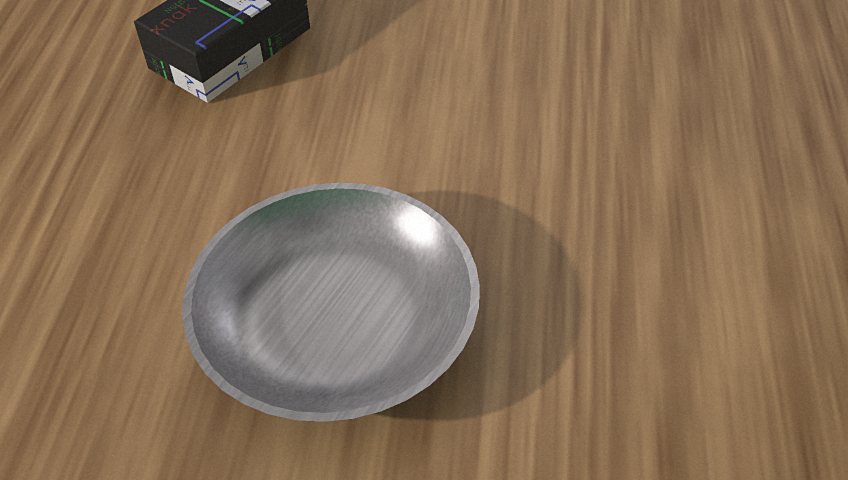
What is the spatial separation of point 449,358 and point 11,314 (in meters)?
0.160

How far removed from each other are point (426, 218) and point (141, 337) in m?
0.109

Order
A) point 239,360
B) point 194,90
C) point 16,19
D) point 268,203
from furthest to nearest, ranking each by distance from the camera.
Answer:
1. point 16,19
2. point 194,90
3. point 268,203
4. point 239,360

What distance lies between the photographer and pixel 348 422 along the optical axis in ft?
0.981

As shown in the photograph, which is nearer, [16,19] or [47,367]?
[47,367]

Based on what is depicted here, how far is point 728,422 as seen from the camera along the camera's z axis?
11.69 inches

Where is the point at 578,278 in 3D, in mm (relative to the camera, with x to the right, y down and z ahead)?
(56, 14, 336)

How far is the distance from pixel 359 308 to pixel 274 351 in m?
0.033

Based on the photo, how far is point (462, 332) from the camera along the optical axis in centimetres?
29.9

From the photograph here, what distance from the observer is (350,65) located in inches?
16.38

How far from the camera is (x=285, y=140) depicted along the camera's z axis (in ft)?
1.263

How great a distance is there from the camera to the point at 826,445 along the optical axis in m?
0.291

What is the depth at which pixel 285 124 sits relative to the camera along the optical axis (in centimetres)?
39.1

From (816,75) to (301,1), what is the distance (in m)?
0.232

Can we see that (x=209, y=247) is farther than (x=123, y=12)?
No

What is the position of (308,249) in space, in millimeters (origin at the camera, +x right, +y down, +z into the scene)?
(-43, 4, 341)

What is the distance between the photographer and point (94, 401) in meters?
0.306

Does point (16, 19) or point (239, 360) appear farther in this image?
point (16, 19)

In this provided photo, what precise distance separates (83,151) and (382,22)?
0.488ft

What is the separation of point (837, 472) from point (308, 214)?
198 mm

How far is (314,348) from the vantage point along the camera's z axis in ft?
1.027

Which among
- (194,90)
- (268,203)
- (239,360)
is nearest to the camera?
(239,360)

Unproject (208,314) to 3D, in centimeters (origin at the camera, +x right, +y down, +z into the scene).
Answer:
(-7.3, 2.5, 31.2)
